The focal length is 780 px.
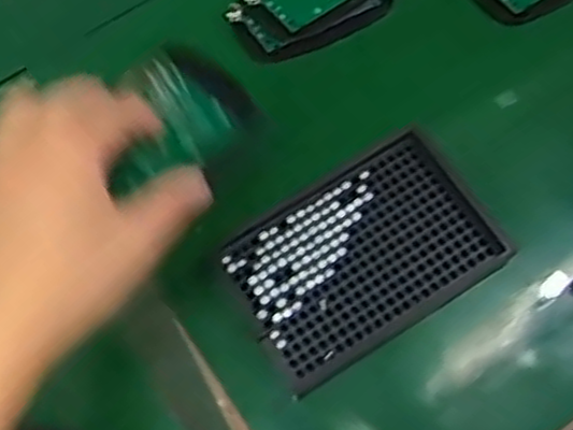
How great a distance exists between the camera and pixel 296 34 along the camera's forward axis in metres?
0.472

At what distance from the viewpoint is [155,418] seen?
451 mm

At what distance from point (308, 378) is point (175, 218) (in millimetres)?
125

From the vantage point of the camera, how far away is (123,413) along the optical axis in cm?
44.5

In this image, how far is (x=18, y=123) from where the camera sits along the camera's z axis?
300mm

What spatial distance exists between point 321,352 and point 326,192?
0.288ft

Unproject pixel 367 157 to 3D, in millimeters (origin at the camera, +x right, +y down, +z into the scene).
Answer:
(44, -32, 439)

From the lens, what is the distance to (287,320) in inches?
16.12

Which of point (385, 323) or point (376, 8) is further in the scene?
point (376, 8)

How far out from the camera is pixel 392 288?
41.6 centimetres

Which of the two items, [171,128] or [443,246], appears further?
[443,246]

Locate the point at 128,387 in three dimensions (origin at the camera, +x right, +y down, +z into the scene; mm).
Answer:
(-90, 98, 442)

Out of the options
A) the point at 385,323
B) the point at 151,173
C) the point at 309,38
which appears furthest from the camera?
the point at 309,38

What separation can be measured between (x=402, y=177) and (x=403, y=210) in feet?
0.062

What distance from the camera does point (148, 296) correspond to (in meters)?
0.422

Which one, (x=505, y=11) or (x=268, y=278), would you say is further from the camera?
(x=505, y=11)

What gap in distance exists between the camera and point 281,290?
41.6cm

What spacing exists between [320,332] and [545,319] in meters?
0.148

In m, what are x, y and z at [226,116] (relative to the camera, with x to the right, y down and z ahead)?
(-0.027, -0.044, 0.352)

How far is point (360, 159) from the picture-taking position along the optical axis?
1.439 feet

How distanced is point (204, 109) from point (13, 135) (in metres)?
0.093

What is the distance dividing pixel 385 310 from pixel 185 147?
0.141 metres

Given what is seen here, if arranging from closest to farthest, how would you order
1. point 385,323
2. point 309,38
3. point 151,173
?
point 151,173
point 385,323
point 309,38
